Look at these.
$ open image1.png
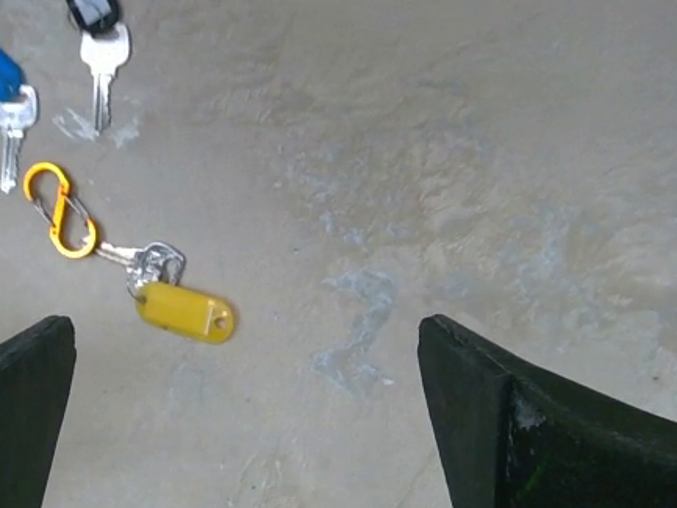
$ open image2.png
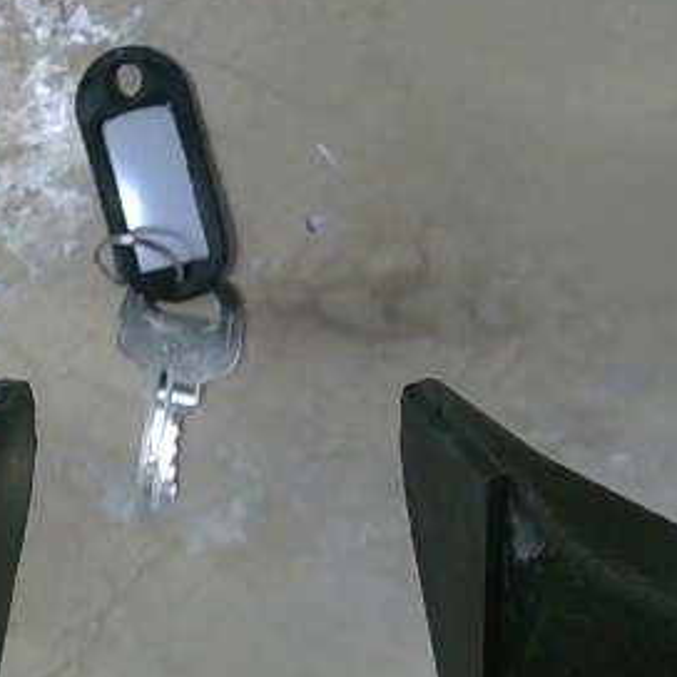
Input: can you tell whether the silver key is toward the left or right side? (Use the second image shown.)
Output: left
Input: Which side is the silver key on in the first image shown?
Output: left
